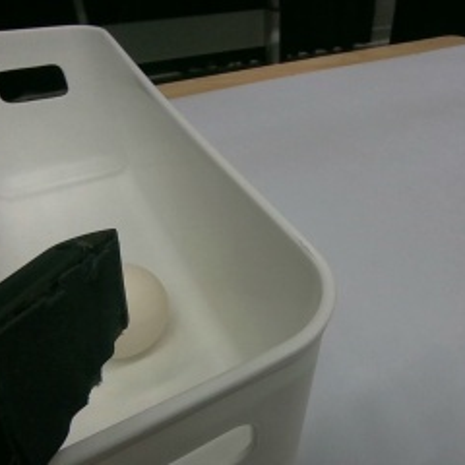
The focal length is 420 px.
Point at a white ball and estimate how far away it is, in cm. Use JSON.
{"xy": [148, 305], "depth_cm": 18.8}
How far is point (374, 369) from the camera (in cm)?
19.1
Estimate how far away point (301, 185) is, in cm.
30.9
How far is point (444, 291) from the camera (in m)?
0.230
